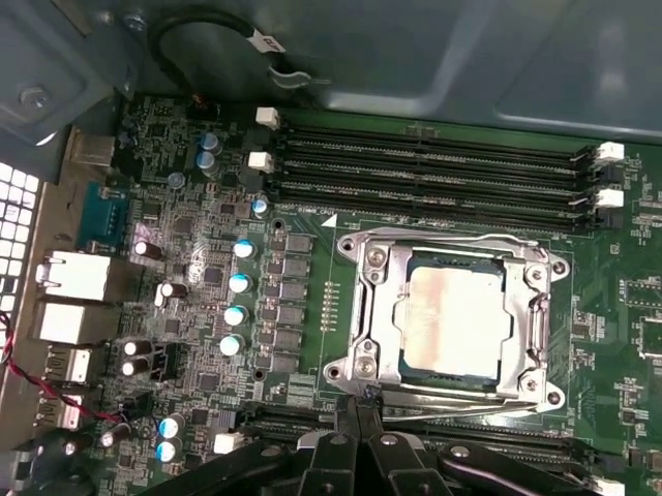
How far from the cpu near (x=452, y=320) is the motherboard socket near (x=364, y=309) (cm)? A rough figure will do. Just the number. 4
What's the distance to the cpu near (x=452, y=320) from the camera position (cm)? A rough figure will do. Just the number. 17
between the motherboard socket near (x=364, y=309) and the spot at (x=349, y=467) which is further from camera motherboard socket near (x=364, y=309)
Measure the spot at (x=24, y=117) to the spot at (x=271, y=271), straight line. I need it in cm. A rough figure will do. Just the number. 10
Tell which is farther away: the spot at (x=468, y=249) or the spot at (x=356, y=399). spot at (x=468, y=249)
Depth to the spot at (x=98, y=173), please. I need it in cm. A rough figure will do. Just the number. 18
